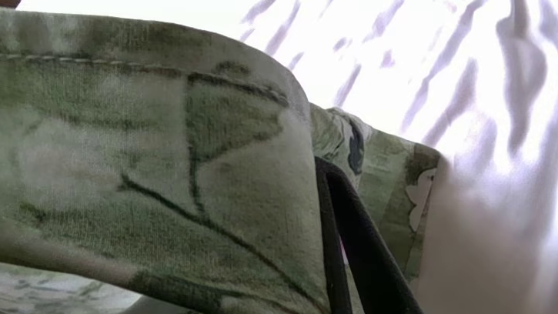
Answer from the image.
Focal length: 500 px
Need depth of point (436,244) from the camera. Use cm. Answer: approx. 33.3 centimeters
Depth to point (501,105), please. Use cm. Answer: approx. 35.1 centimeters
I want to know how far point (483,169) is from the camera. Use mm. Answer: approx. 338 millimeters
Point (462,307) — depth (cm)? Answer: approx. 30.8 centimeters
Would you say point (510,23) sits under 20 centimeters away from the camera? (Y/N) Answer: N
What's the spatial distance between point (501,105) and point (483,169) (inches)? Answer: approx. 1.9 inches
